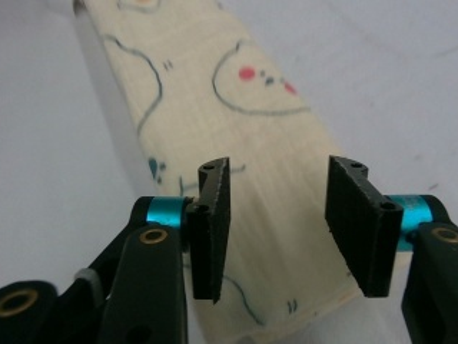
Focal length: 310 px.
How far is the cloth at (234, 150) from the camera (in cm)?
13.3
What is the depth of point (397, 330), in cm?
10.4
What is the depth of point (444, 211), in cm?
7.6
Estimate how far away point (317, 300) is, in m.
0.092
